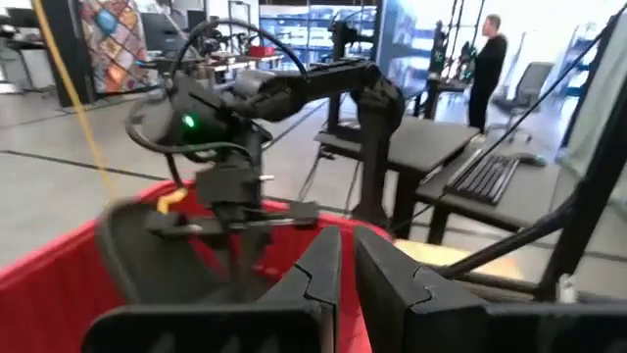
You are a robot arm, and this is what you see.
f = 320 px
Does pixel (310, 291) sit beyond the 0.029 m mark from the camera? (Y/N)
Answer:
Y
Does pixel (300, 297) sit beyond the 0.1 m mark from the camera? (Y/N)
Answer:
N
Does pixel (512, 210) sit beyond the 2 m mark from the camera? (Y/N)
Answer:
N
